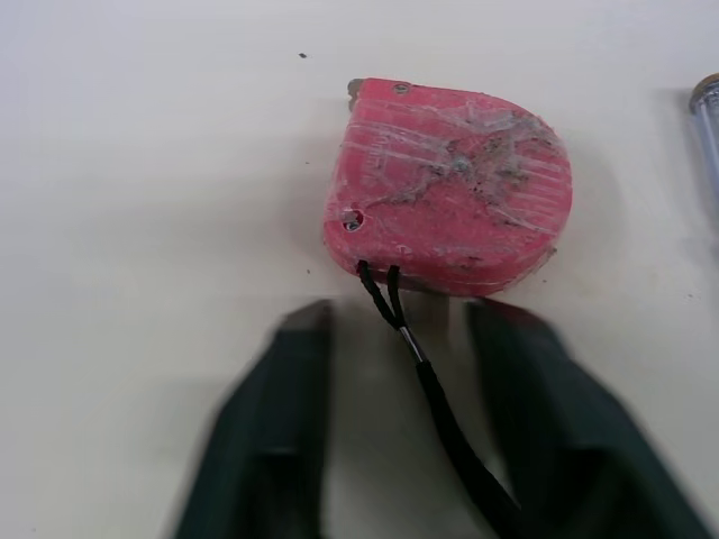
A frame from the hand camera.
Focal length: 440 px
Euclidean the pink tape measure at column 449, row 185–the black strap at column 440, row 398 ... 4.7 cm.
viewer distance to the pink tape measure at column 449, row 185 ... 10.1 cm.
the black strap at column 440, row 398 range from camera ... 9.3 cm.
distance between the spot at column 276, row 349 and the spot at column 649, row 209 ... 10.5 cm.
camera-to-spot at column 276, row 349 distance ... 7.7 cm.
distance camera to the spot at column 362, row 320 ... 10.5 cm.
farther of the spot at column 701, row 90 and the spot at column 516, row 329 ... The spot at column 701, row 90.
measured depth of the spot at column 513, row 472 ... 7.2 cm.
